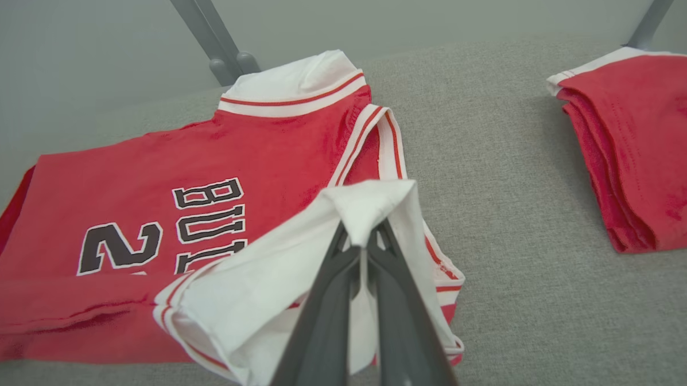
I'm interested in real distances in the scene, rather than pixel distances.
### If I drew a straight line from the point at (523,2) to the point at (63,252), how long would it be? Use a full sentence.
From the point at (523,2) to the point at (63,252) it is 83.6 centimetres.

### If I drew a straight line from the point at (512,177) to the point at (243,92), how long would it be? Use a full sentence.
From the point at (512,177) to the point at (243,92) it is 25.9 centimetres.

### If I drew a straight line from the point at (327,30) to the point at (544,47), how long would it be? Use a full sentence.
From the point at (327,30) to the point at (544,47) it is 44.0 centimetres.

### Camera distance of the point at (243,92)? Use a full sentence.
The point at (243,92) lies at roughly 28.8 centimetres from the camera.

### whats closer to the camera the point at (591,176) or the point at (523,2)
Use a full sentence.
The nearer to the camera, of the point at (591,176) and the point at (523,2), is the point at (591,176).

